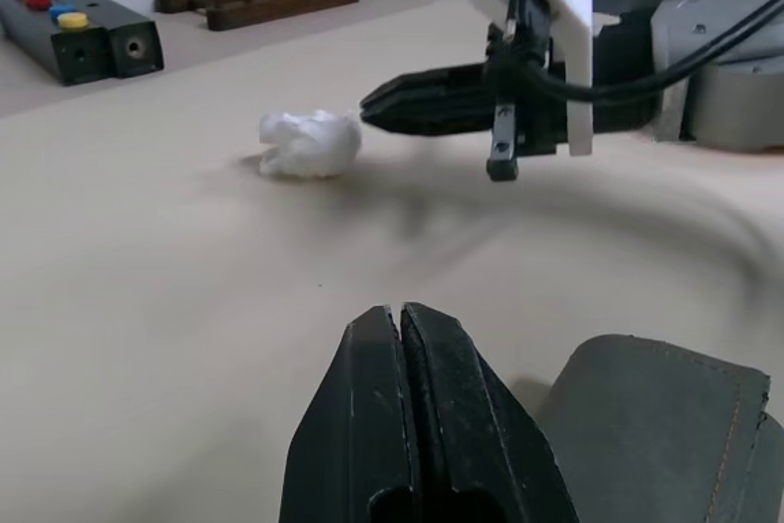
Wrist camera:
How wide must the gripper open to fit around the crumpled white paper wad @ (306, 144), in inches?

About 1.4 inches

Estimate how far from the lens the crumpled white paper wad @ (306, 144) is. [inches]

About 11.5 inches

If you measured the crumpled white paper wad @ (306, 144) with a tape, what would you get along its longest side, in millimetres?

About 54 millimetres

